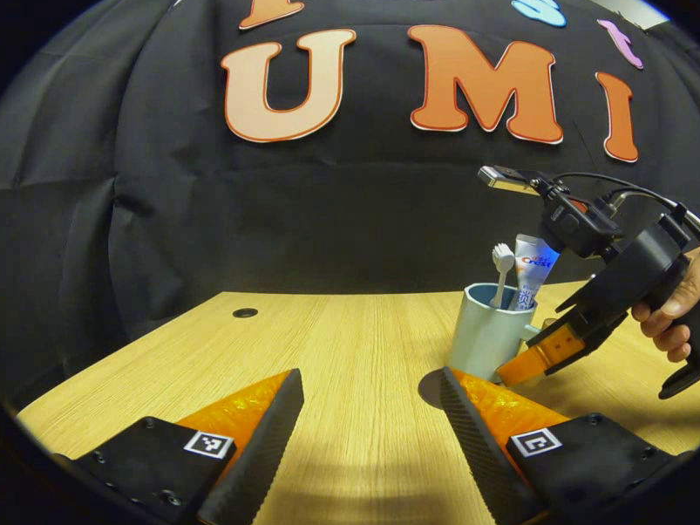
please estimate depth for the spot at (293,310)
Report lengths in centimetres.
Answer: 53.6 cm.
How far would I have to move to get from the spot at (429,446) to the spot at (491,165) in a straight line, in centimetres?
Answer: It comes to 55.7 cm.
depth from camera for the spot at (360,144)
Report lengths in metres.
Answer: Depth: 0.490 m.
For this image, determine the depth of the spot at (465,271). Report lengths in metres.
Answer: Around 0.582 m.
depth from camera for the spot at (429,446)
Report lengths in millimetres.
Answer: Its depth is about 196 mm.
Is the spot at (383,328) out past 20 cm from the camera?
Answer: yes
